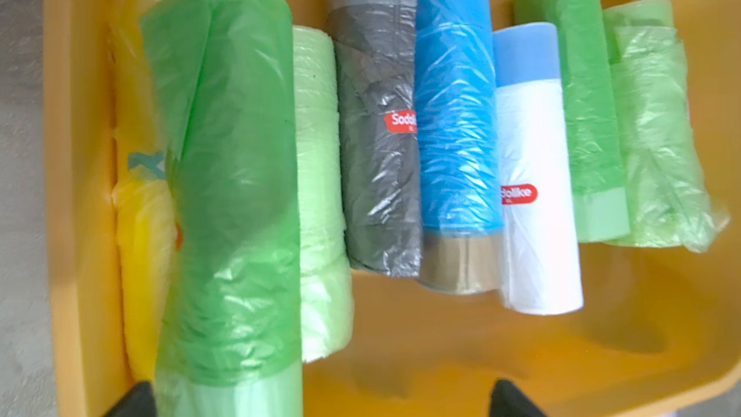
Q: Am I to the right of the dark green roll at 231,211, meaning I should slide left?
A: yes
Q: For this image, determine the depth of the dark green roll at 231,211. No need to be exact.
A: roughly 5 inches
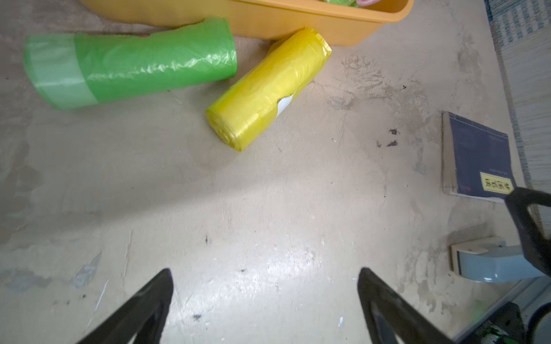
Q: Am I to the right of the green plastic roll at 131,62, meaning I should slide left?
A: yes
Q: For this image, determine the depth of the green plastic roll at 131,62. No need to be exact.
A: roughly 6 inches
